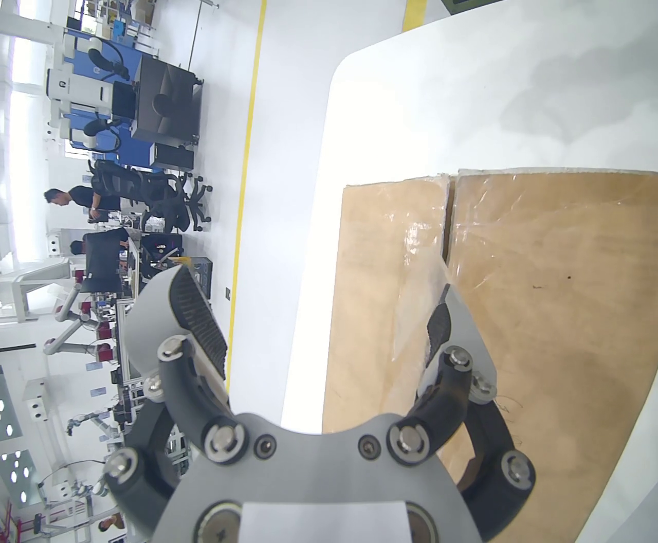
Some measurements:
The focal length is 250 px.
Quick one: depth of the surface at 310,114?
(1) 25.0 centimeters
(2) 145.2 centimeters
(3) 80.8 centimeters
(4) 45.0 centimeters
(2)
Depth ordering question: the surface at 554,163 in front of the surface at 279,234 relative to the camera?
(1) Yes
(2) No
(1)
Is the surface at 186,159 more remote from the camera than the surface at 403,12?
(1) Yes
(2) No
(1)
Checking: how far is the surface at 364,154 from my camera right now?
(1) 165.4 centimeters
(2) 85.6 centimeters
(3) 22.9 centimeters
(4) 44.3 centimeters
(4)
